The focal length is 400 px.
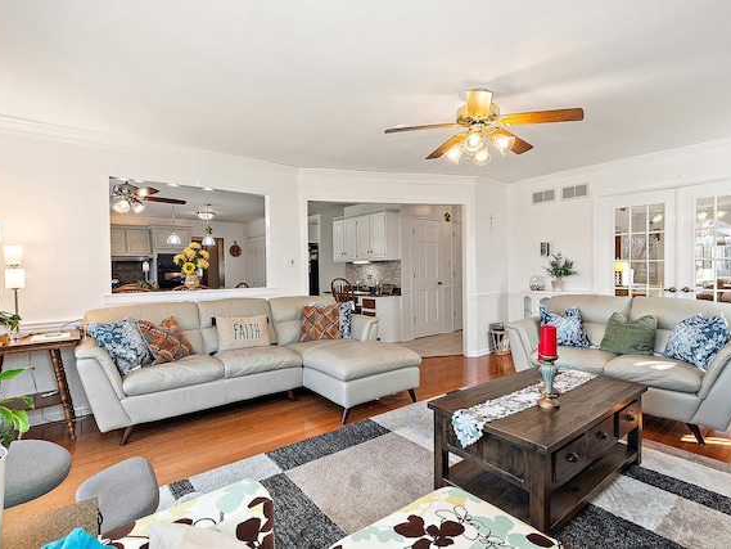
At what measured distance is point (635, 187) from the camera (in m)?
4.54

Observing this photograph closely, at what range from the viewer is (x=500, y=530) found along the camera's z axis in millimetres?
1259

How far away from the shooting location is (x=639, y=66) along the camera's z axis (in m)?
2.40

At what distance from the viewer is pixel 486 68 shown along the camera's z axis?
2419 mm

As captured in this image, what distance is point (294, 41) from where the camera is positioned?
2144 mm

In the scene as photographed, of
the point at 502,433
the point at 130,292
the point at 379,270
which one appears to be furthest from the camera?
the point at 379,270

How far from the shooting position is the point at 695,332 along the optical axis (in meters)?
3.00

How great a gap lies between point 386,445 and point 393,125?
2523 mm

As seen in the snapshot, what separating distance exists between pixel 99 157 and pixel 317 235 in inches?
190

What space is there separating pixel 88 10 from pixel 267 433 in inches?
108

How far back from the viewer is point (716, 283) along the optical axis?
4.10 meters

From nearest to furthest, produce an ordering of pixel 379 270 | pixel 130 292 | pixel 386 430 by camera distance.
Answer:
pixel 386 430
pixel 130 292
pixel 379 270

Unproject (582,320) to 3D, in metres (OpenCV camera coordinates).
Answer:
(2.16, 0.46, 3.88)

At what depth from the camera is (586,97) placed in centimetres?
284

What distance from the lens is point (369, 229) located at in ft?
23.1

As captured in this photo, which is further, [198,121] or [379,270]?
[379,270]

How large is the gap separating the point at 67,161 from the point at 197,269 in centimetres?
146

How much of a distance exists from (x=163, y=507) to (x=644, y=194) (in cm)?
545

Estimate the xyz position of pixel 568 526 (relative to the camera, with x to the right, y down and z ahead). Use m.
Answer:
(0.97, 1.20, 1.86)

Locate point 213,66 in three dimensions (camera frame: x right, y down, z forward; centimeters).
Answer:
(-91, -125, 241)

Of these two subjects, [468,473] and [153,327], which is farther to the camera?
[153,327]

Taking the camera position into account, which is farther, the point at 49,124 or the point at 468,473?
the point at 49,124

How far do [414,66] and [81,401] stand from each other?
3.80 meters
